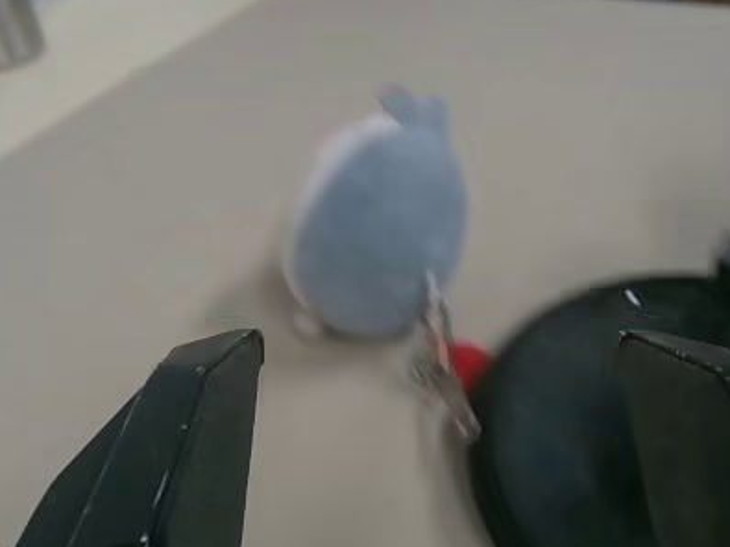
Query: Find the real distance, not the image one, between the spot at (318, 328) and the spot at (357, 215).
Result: It's about 7.5 cm.
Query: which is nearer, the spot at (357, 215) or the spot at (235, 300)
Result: The spot at (357, 215) is nearer the lens.
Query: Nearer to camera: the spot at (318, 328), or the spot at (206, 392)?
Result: Pretty sure it's the spot at (206, 392).
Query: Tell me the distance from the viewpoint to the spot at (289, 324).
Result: That's 32.6 cm.
